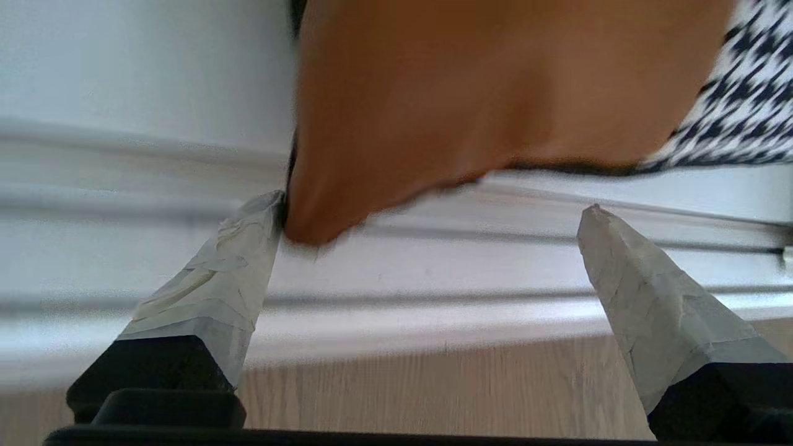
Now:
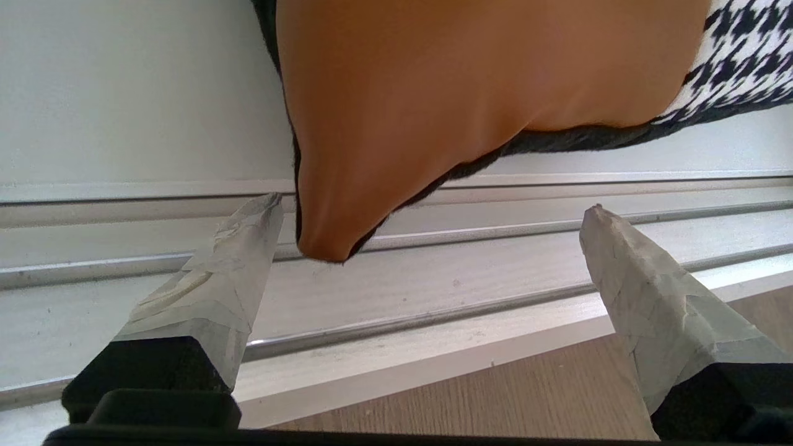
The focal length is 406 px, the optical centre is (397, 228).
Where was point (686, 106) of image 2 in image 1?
[669, 158]
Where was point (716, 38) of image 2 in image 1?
[708, 103]
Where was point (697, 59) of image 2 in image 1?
[686, 121]
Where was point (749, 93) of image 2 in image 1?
[733, 153]
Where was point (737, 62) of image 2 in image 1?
[724, 127]
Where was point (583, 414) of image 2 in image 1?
[518, 399]
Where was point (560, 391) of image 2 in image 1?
[504, 375]
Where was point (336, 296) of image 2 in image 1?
[316, 266]
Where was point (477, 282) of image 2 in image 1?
[446, 273]
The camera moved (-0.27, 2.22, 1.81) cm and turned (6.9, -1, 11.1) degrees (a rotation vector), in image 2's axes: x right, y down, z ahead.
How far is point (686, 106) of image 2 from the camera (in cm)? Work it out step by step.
Match in image 1: (669, 158)
Lens distortion: small
Without the rotation = (669, 158) rotated by (-6.9, 1, -11.1) degrees = (660, 156)
Disparity in y = 156 - 106 = 50 px
Pixels from centre = 156 - 228 = -72 px
Depth = (focal length × move down - pixels from centre × move ahead) / disparity = (406 × 2.22 - (-72) × 1.81) / 50 = (901.32 - (-130.32)) / 50 = 1031.64 / 50 = 20.6 cm
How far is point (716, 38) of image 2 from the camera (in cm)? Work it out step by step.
Match in image 1: (708, 103)
Lens distortion: small
Without the rotation = (708, 103) rotated by (-6.9, 1, -11.1) degrees = (683, 97)
Disparity in y = 97 - 38 = 59 px
Pixels from centre = 97 - 228 = -131 px
Depth = (focal length × move down - pixels from centre × move ahead) / disparity = (406 × 2.22 - (-131) × 1.81) / 59 = (901.32 - (-237.11)) / 59 = 1138.43 / 59 = 19.3 cm
